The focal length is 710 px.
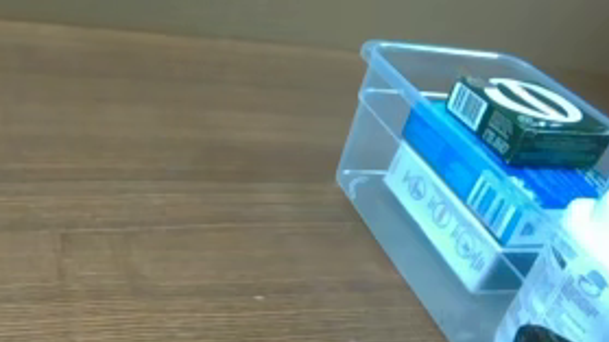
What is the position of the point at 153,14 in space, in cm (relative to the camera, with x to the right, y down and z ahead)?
(-13.4, -14.0, 61.5)

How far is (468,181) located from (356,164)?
0.092 metres

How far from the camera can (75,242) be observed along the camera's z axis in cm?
36.8

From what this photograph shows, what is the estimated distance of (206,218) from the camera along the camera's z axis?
0.423 m

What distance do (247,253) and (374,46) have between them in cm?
15.5

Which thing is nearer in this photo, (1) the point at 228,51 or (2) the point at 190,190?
(2) the point at 190,190

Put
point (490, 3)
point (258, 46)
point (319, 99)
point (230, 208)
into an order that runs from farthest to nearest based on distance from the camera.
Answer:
point (490, 3)
point (258, 46)
point (319, 99)
point (230, 208)

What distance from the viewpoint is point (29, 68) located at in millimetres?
507

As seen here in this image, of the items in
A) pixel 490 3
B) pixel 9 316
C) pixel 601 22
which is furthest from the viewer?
pixel 601 22

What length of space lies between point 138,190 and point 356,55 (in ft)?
1.172

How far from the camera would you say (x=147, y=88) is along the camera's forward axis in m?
0.538

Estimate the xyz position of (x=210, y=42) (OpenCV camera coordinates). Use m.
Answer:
(-0.087, -0.119, 0.646)

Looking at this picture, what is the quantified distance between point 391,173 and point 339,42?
0.297 meters

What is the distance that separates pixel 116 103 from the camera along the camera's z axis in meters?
0.504

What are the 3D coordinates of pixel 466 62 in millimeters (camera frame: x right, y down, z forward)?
(106, -74, 499)

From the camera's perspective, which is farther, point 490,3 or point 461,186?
point 490,3

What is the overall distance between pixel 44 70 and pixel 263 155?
0.180 metres

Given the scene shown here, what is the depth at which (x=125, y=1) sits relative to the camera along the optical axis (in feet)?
1.956

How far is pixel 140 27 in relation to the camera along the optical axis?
0.616 meters

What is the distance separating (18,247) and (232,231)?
0.125m

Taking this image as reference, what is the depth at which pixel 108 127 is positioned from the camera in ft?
1.551

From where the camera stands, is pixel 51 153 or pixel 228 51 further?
pixel 228 51

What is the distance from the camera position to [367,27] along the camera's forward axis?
71.3 cm
